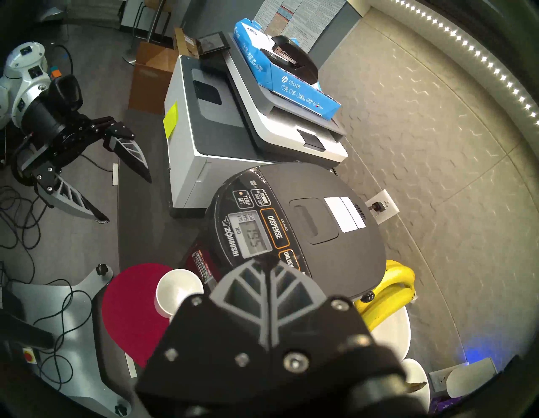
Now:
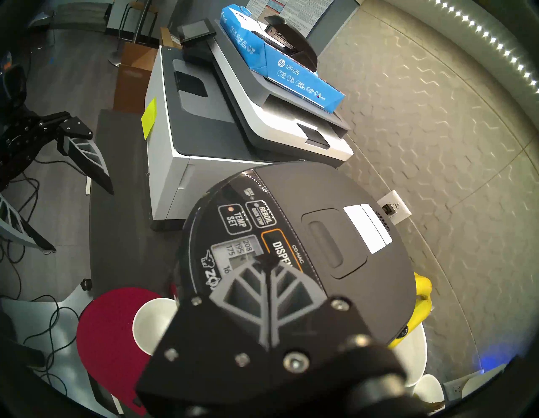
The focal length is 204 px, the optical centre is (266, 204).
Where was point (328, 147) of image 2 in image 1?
[323, 150]
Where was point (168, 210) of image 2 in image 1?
[186, 199]
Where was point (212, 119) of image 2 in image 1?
[226, 124]
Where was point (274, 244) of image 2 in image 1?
[268, 217]
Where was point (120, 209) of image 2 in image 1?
[144, 198]
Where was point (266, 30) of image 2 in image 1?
[273, 49]
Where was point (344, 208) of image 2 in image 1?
[325, 198]
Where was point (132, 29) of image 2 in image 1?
[146, 28]
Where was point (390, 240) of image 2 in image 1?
[363, 226]
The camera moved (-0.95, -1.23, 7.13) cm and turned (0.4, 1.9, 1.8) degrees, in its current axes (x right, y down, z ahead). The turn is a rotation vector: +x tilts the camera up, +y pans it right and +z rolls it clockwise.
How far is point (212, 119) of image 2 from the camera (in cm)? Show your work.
Match in image 1: (226, 124)
Lens distortion: small
Without the rotation = (226, 124) rotated by (-0.4, -1.9, -1.8) degrees = (217, 126)
Disparity in y = 126 - 119 = 7 px, too small to triangulate
Depth: about 36.8 cm
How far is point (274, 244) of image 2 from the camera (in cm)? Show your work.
Match in image 1: (268, 217)
Lens distortion: small
Without the rotation = (268, 217) rotated by (-0.4, -1.9, -1.8) degrees = (262, 218)
Disparity in y = 218 - 244 = -26 px
Pixels from centre = 218 - 204 = 14 px
Depth = (focal length * move down - pixels from centre * move ahead) / disparity = (204 * (-1.23) - 14 * 7.13) / (-26) = (-250.92 - 99.82) / (-26) = -350.74 / (-26) = 13.5 cm
